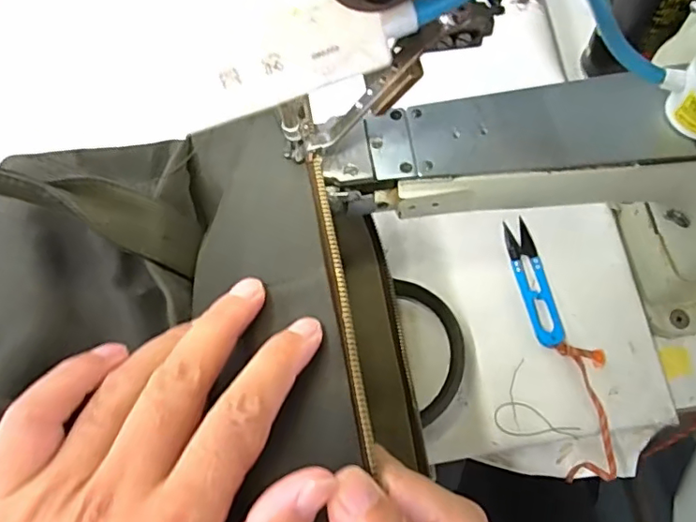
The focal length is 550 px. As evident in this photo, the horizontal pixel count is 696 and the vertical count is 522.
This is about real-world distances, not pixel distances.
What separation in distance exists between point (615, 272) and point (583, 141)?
152 mm

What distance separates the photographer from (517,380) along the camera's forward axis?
14.36 inches

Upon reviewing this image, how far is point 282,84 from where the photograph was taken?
0.570ft

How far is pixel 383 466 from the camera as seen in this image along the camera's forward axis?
0.712 ft

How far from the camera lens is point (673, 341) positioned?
1.292ft

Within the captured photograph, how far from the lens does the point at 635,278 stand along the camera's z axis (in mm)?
387

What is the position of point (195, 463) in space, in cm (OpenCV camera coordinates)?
(-5.0, 6.8, 18.8)

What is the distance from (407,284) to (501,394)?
0.10 meters

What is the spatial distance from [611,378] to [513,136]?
188 mm

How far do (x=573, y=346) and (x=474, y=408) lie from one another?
0.277ft

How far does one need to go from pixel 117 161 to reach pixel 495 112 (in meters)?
0.23

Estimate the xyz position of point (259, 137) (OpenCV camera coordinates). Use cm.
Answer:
(-4.2, -6.1, 28.6)

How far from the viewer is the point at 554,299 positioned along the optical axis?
0.38 meters

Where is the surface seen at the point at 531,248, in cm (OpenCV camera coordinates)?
(13.9, -0.9, 40.0)

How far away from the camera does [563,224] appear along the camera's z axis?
408mm

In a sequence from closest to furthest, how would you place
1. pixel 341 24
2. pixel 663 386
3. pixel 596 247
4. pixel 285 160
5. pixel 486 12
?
pixel 341 24 → pixel 486 12 → pixel 285 160 → pixel 663 386 → pixel 596 247

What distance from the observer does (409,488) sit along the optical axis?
212 mm

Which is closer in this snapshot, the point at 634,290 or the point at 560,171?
the point at 560,171

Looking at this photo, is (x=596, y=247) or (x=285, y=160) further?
(x=596, y=247)

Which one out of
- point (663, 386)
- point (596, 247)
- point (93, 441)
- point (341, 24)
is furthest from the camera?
point (596, 247)

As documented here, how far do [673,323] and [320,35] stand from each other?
1.153ft

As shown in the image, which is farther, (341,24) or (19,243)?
(19,243)

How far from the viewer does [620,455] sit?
15.09 inches
